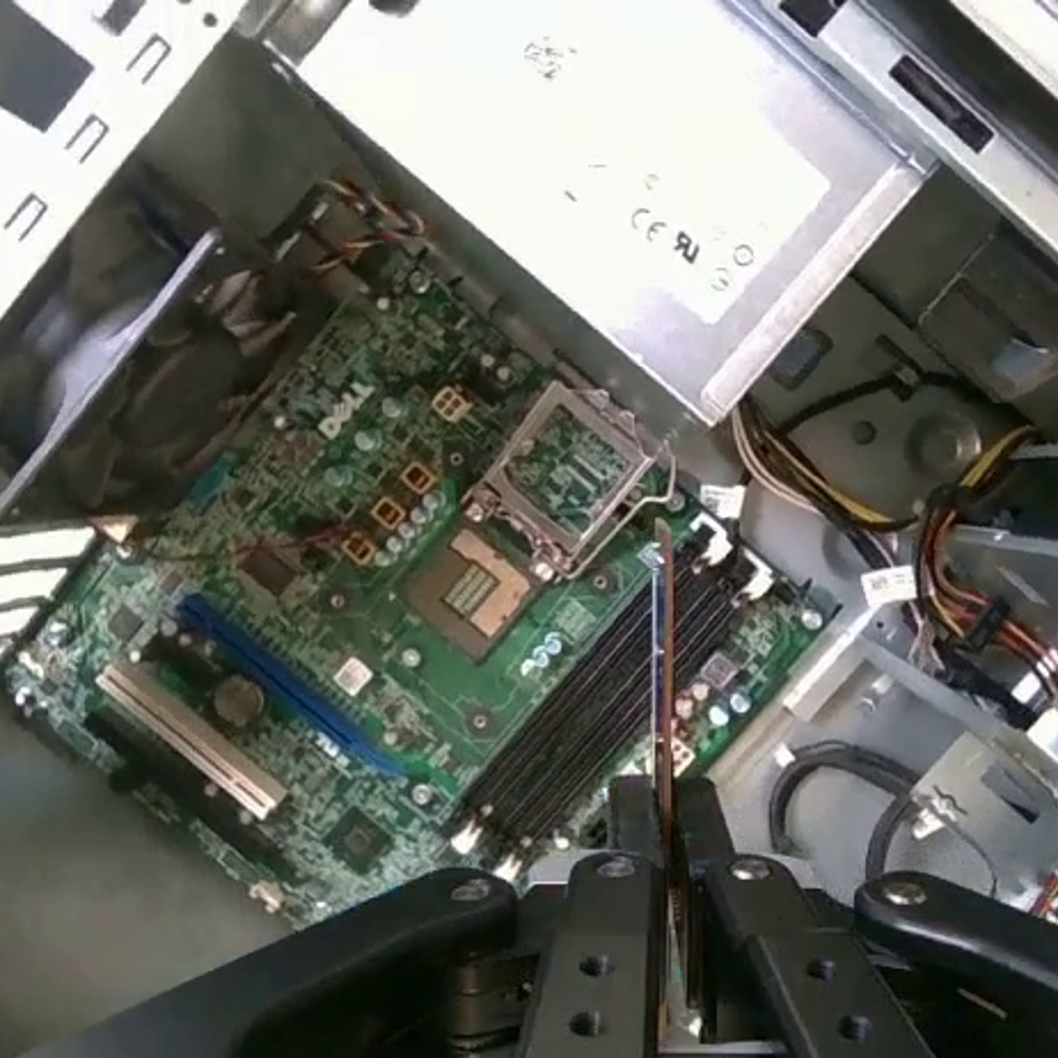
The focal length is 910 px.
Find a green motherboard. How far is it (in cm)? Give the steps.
Location: (330, 539)
Edge pixels: (190, 839), (552, 372)
Span in the image = √((552 − 190)² + (839 − 372)²) = 591 px
True span ≈ 24.3 cm
Distance = focal length × true span / span in the image = 910 × 24.3 / 591 = 37.4 cm
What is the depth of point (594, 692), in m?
0.36
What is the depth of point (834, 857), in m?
0.39
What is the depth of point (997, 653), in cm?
34.4
